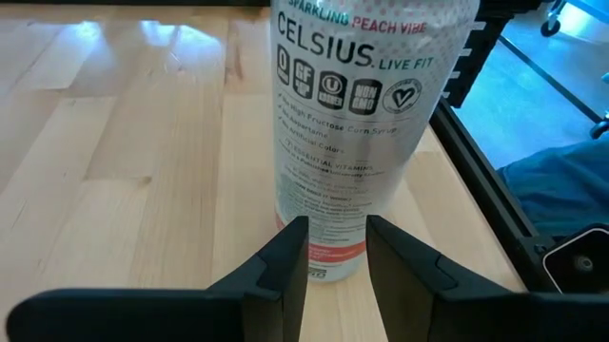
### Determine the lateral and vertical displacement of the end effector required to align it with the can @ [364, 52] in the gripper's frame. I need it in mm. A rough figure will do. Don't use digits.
Right four millimetres, up fifty-eight millimetres.

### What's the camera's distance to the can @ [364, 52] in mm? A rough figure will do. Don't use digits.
Seventy-seven millimetres.

